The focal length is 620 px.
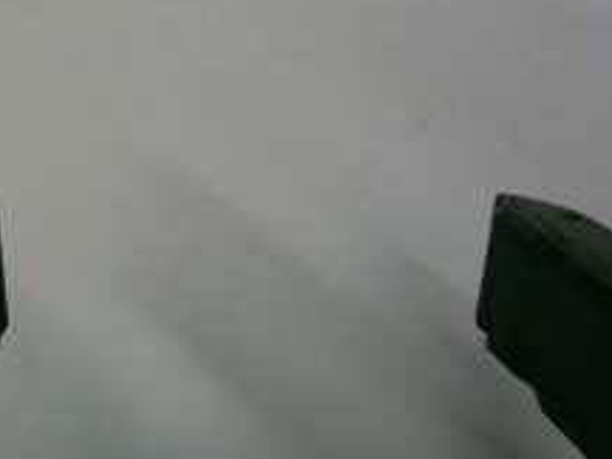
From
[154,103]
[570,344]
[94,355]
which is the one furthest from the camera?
[154,103]

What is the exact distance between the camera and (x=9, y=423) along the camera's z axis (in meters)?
0.119

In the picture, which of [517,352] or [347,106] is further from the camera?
[347,106]

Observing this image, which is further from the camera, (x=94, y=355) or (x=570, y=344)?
(x=94, y=355)

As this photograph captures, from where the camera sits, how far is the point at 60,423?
11.9 cm

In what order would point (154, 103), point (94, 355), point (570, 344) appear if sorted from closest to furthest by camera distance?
1. point (570, 344)
2. point (94, 355)
3. point (154, 103)

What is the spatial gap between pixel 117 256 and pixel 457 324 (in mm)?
71

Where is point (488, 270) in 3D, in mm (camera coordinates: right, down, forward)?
(26, 6, 98)

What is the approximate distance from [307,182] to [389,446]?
55mm

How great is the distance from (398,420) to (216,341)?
3.7 centimetres

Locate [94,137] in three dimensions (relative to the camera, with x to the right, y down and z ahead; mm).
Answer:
(-51, -22, 141)

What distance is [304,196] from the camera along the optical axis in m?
0.136

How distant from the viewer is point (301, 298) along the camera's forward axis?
0.423 feet

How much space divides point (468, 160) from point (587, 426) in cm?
6.7

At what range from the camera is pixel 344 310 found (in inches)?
5.05

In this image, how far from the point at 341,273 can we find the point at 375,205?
17 mm

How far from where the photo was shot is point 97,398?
12.1 centimetres

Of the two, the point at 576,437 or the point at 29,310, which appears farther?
the point at 29,310

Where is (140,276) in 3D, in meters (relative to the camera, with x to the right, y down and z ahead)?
(-0.036, 0.010, 0.130)

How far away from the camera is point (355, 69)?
14.7 centimetres

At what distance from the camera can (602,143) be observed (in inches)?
5.54

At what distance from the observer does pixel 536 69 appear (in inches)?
5.78

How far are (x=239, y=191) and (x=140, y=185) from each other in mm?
23
